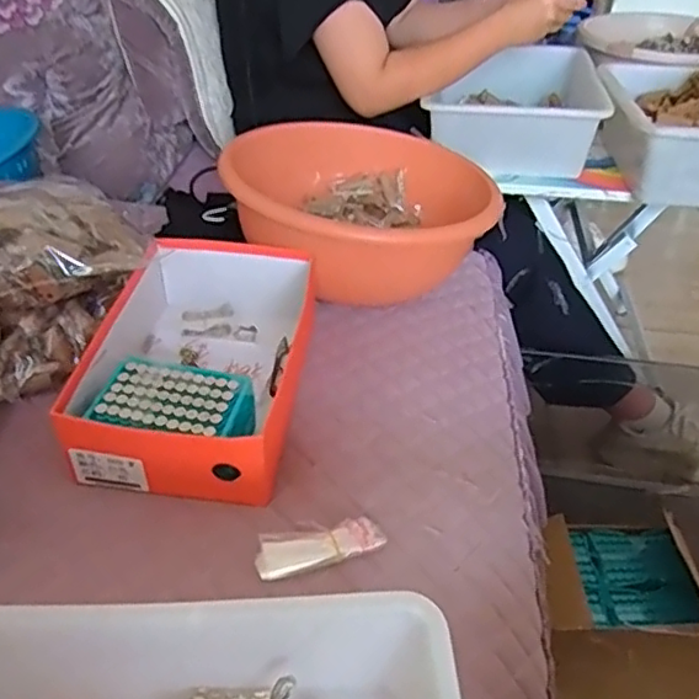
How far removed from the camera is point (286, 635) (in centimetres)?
48.7

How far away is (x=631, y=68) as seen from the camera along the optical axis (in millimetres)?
1193

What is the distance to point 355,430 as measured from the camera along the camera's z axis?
737mm

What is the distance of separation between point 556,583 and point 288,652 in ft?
1.62

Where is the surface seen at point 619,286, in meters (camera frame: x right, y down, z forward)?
(0.649, -0.152, 1.710)

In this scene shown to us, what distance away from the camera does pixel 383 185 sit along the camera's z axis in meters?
1.06

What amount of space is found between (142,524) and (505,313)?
0.58 metres

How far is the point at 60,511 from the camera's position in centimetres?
65.3

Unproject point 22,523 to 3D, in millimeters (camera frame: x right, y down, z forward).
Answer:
(-297, 158, 646)

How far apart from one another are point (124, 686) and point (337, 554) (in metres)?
0.20

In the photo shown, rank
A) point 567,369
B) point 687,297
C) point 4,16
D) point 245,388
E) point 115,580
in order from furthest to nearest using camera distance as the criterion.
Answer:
point 687,297 > point 567,369 > point 4,16 > point 245,388 > point 115,580

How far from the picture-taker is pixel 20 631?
1.491ft

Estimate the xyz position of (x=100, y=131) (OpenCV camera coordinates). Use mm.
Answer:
(-395, -347, 1129)

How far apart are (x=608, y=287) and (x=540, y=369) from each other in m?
0.59

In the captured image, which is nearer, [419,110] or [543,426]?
[419,110]

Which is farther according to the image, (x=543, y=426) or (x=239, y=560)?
(x=543, y=426)

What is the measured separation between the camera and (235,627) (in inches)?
18.88

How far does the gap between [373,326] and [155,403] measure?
12.48 inches

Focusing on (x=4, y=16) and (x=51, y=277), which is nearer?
(x=51, y=277)

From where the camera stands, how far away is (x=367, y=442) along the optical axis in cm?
72.6

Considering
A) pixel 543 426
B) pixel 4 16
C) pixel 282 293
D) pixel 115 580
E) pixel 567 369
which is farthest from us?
pixel 543 426

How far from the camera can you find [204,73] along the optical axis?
119.3 cm

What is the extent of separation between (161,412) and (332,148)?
54.1 cm
